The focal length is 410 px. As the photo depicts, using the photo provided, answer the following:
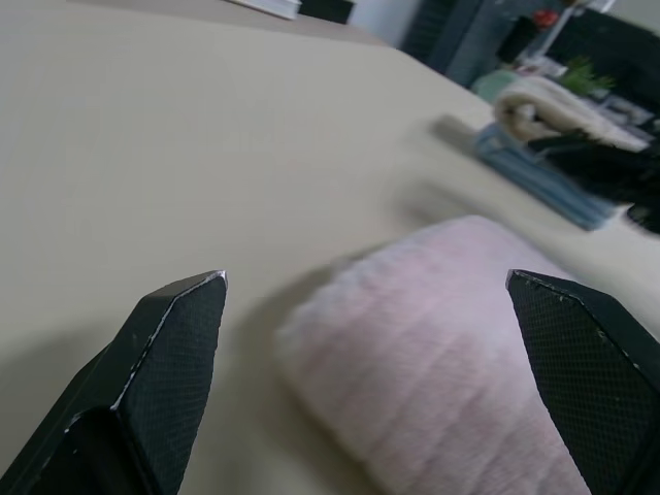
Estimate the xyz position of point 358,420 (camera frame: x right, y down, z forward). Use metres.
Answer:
(0.008, 0.047, 0.111)

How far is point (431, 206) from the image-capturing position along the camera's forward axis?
277 mm

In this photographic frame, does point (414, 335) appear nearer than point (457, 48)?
Yes

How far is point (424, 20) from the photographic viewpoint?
102.5 cm

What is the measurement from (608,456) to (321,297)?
8.4cm

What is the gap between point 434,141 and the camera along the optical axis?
15.83 inches

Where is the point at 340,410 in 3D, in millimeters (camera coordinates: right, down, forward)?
(3, 45, 113)

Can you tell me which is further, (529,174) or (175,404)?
(529,174)

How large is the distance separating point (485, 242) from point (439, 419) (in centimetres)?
10.8

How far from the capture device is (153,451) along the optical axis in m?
0.063

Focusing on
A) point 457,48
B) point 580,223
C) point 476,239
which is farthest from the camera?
point 457,48

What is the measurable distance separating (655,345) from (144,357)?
8.1 centimetres

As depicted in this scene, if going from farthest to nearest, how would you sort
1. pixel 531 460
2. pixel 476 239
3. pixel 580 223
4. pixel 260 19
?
pixel 260 19, pixel 580 223, pixel 476 239, pixel 531 460

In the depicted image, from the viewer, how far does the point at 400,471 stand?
106mm

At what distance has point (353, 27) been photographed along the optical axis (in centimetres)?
76.8

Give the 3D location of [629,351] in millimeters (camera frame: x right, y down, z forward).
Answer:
(47, 16, 63)

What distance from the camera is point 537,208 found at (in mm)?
381

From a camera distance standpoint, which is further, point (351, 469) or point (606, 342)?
point (351, 469)

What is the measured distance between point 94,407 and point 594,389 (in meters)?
0.080

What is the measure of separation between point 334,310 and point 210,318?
0.042 m

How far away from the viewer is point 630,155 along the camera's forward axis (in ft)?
0.792

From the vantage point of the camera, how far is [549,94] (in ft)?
1.346
